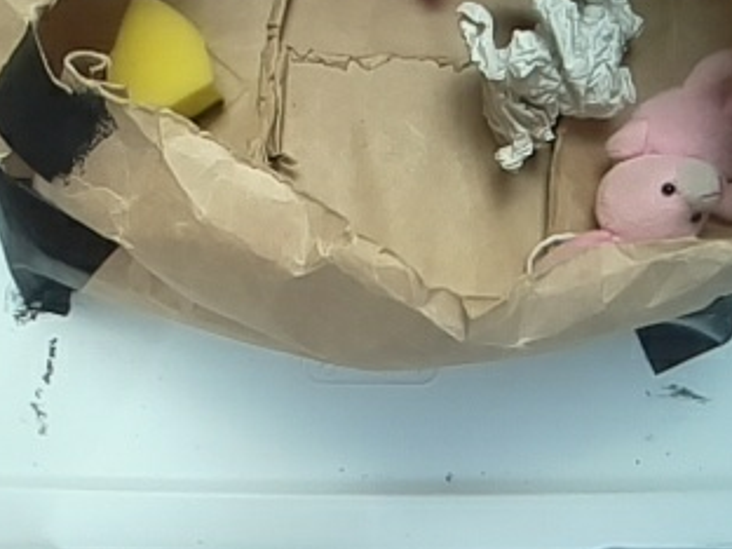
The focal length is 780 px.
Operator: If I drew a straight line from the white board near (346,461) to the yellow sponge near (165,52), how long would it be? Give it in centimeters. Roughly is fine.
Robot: 16 cm.
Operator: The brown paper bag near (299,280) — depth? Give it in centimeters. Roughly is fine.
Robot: 17 cm.
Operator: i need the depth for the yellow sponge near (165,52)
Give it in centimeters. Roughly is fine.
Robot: 27 cm.
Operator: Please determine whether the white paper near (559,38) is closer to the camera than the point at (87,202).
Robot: No.
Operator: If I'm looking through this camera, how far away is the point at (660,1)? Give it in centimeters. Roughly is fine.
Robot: 32 cm.
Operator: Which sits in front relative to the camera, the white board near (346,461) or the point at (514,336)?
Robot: The point at (514,336).
